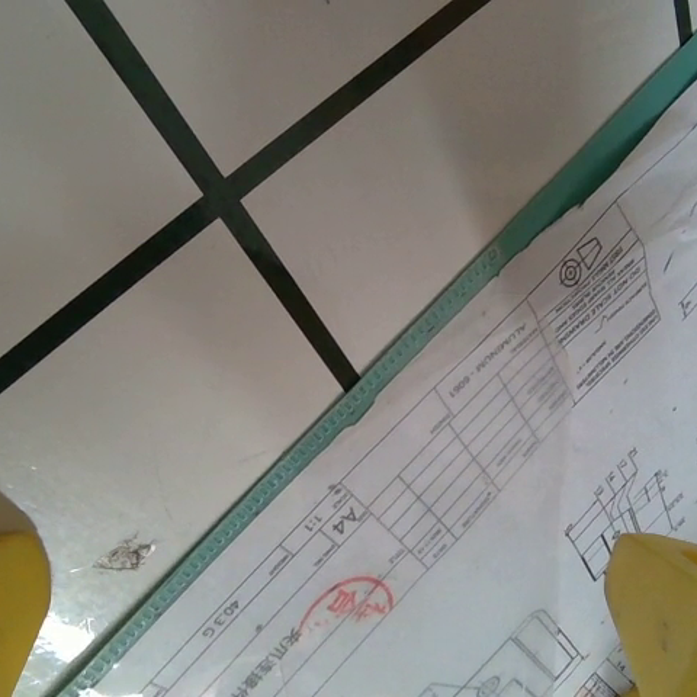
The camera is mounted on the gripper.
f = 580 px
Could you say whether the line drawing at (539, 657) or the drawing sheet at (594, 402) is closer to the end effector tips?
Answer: drawing sheet
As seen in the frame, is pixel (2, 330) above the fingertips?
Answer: yes
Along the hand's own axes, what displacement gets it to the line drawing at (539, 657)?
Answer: right: 6.6 cm, down: 8.7 cm, forward: 4.5 cm
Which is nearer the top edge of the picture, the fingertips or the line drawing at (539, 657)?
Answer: the fingertips
